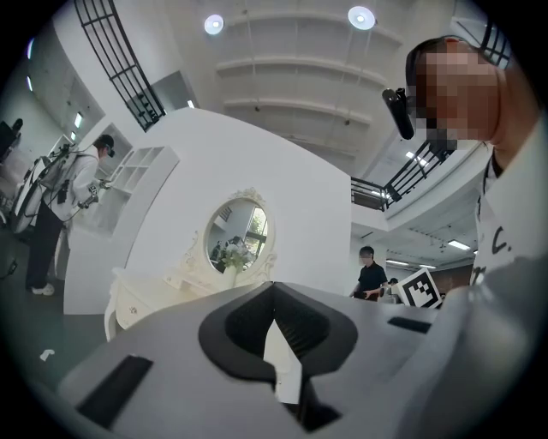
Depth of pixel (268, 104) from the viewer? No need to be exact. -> around 3.9 m
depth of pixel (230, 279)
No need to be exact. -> around 0.7 m
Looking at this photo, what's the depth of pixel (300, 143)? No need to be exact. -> around 5.2 m
